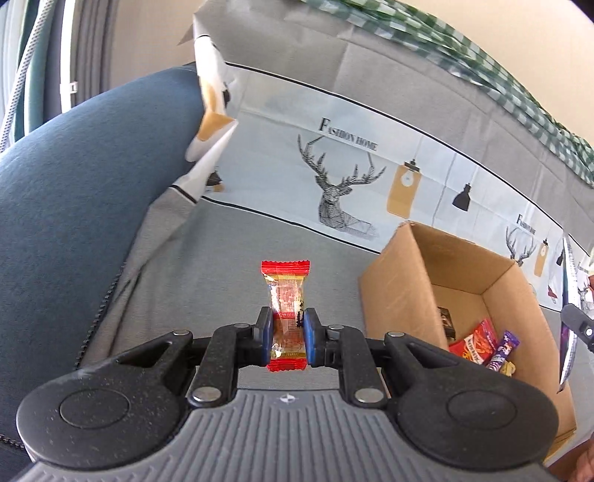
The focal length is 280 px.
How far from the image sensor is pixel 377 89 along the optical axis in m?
0.478

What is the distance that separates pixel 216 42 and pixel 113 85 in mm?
505

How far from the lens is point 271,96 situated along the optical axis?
486 millimetres

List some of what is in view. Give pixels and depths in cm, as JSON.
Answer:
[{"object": "small red-ended candy", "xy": [286, 297], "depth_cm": 15.4}, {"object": "open cardboard box", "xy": [401, 297], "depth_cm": 29.9}, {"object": "deer-print cover", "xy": [345, 178], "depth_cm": 54.8}, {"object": "blue armrest", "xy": [74, 193], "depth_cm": 17.9}, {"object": "grey sofa seat", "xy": [230, 260], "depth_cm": 37.0}]

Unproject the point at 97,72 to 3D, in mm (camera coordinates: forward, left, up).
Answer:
(551, 583, 530)

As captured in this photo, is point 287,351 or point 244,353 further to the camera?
point 287,351

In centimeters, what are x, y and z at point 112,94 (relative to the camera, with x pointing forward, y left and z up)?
(28.3, 24.9, 21.6)

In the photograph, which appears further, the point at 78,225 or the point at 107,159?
the point at 107,159

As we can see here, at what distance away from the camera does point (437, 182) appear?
553 millimetres

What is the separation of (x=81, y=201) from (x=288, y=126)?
42.4 cm

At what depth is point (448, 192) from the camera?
0.561m

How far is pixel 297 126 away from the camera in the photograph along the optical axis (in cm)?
51.3

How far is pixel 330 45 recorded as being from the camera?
17.05 inches

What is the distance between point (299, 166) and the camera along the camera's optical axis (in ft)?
1.753

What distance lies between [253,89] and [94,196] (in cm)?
39.9

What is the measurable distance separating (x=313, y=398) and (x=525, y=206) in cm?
86.2

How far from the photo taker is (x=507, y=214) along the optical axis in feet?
1.910

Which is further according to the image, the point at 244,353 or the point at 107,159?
the point at 107,159
